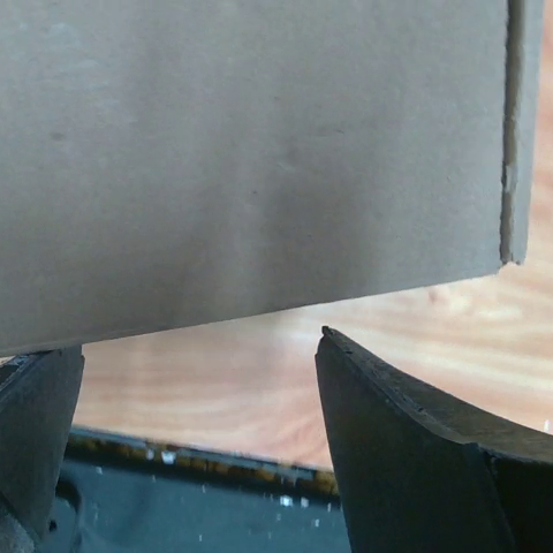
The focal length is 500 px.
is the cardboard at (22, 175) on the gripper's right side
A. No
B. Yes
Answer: A
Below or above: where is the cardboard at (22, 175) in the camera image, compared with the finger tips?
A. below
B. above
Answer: B
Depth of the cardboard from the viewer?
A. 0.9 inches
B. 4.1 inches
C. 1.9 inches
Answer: B
